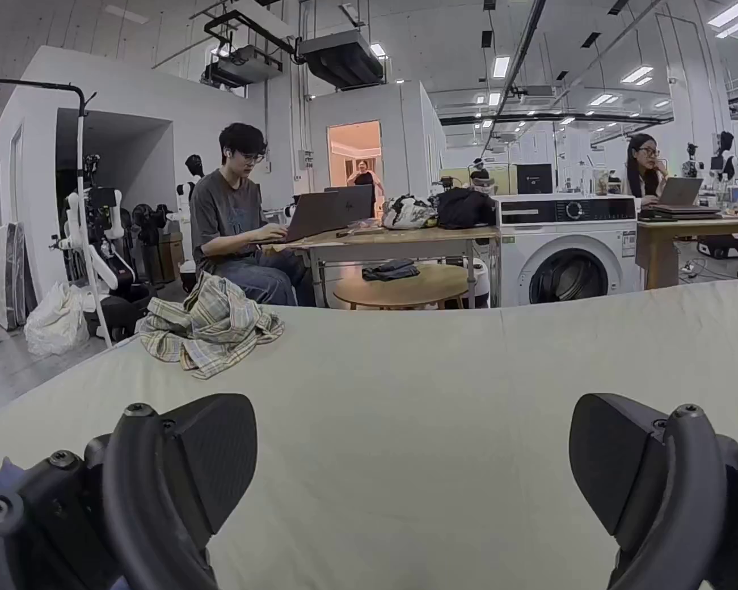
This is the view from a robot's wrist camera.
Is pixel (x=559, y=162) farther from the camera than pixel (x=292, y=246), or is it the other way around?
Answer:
Pixel (x=559, y=162).
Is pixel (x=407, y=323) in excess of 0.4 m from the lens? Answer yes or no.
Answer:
Yes.
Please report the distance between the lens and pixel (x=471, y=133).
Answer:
6.89 m.
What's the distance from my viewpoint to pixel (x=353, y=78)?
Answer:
4.94 m.
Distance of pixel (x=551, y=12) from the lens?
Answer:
4.36 m.
